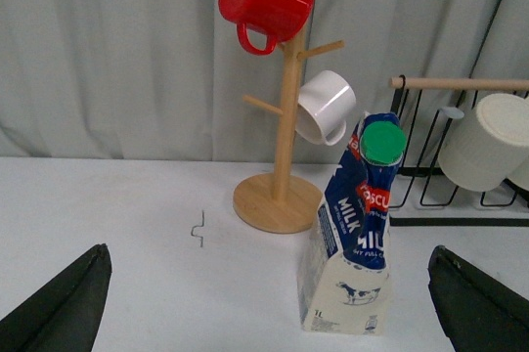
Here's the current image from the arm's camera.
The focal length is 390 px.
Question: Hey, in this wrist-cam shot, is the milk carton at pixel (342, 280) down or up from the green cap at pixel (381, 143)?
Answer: down

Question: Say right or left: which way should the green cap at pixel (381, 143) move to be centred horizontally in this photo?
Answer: left

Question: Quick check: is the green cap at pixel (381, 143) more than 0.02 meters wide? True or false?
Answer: true

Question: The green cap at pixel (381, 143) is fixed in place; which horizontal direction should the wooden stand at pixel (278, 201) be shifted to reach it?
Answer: right

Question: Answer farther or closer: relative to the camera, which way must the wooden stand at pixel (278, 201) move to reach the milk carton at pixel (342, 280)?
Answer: closer

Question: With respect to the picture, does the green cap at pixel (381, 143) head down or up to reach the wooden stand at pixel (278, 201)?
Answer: down

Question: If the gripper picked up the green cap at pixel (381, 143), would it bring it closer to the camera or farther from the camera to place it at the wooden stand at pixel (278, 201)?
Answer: farther

